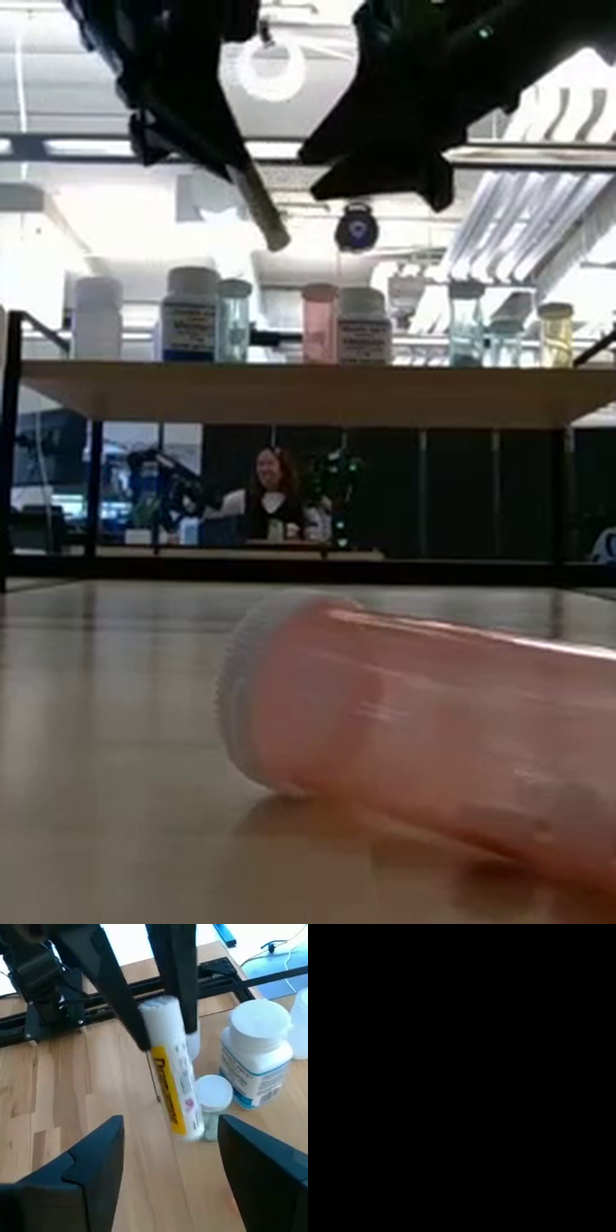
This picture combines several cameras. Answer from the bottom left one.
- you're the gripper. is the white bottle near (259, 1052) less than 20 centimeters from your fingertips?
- yep
